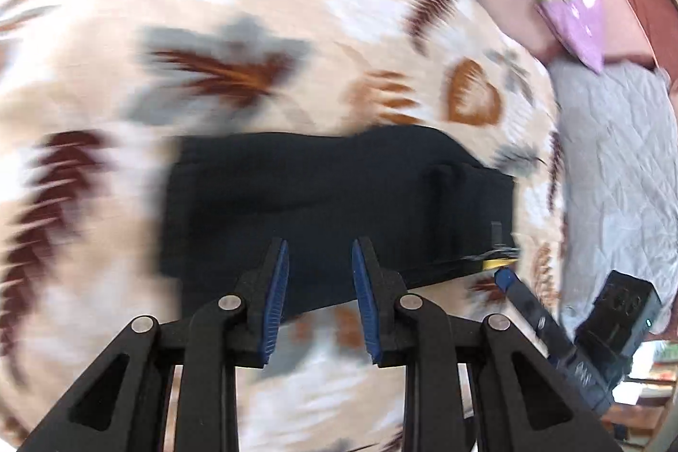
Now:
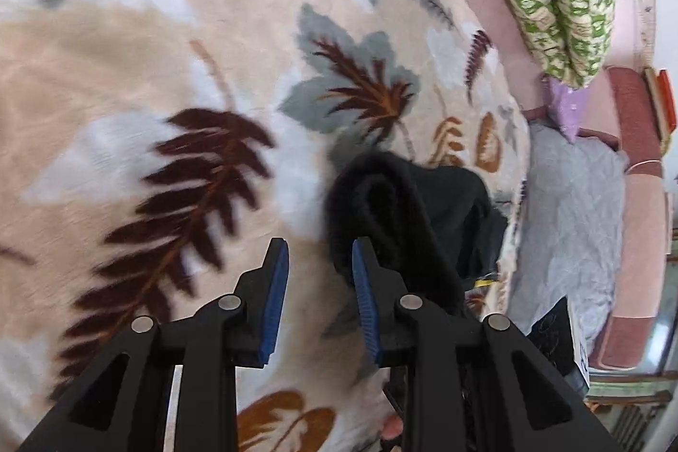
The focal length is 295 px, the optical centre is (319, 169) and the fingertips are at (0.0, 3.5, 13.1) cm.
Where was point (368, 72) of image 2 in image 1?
[222, 57]
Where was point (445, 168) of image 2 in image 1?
[378, 129]
